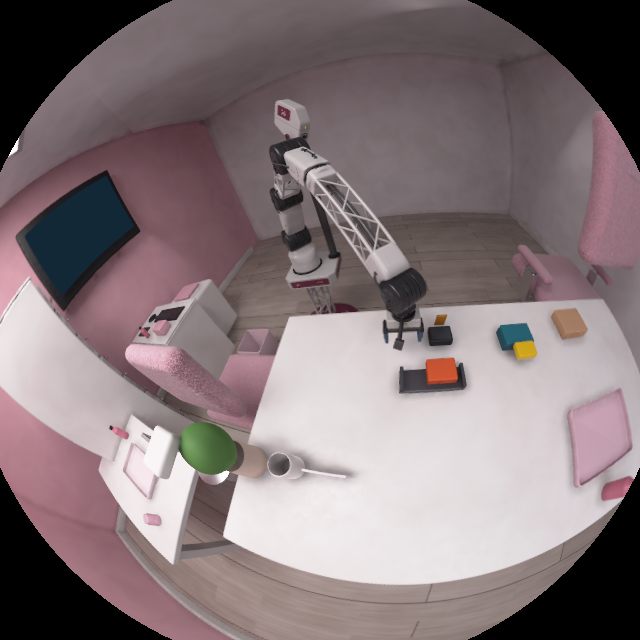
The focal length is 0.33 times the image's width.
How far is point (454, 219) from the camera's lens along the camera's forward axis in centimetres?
269.4

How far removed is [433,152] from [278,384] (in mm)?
3703

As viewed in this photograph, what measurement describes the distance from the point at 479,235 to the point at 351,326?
111.25 inches

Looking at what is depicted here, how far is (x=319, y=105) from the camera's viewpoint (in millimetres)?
2002

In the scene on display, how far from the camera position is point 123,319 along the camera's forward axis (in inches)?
61.27

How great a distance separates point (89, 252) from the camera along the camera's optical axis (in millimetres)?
1010

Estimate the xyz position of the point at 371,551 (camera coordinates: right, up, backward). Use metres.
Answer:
(0.136, -0.611, -0.306)

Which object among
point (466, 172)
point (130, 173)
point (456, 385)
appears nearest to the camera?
point (456, 385)

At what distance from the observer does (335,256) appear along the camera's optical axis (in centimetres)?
138.6

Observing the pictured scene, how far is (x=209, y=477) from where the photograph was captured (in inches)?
21.52

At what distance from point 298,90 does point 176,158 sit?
2.066 metres

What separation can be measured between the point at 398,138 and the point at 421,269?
217.3cm

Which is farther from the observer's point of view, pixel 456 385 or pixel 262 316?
pixel 262 316

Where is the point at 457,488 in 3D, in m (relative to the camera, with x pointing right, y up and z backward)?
(0.371, -0.455, -0.358)

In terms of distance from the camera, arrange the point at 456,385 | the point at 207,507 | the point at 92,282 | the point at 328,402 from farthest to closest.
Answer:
the point at 92,282, the point at 207,507, the point at 328,402, the point at 456,385

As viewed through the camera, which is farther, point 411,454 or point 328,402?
point 328,402

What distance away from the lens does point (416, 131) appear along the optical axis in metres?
2.039

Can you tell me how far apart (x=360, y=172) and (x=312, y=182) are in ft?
10.112

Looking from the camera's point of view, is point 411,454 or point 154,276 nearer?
point 411,454

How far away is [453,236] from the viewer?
2379 millimetres

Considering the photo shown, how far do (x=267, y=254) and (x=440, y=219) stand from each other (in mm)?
2980

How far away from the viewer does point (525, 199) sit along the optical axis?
1.832m

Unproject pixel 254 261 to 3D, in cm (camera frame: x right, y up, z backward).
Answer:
(-113.0, 101.0, -345.4)
